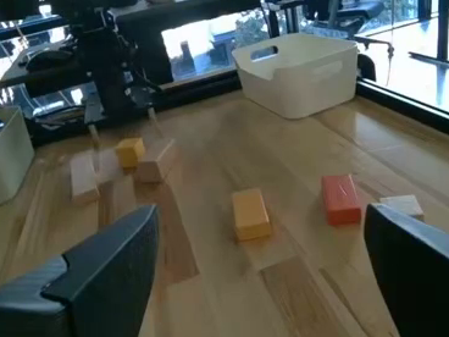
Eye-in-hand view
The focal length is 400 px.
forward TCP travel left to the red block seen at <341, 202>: 223 millimeters.
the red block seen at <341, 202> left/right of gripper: Right.
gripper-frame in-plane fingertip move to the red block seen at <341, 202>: Right 90 millimeters, down 113 millimeters.
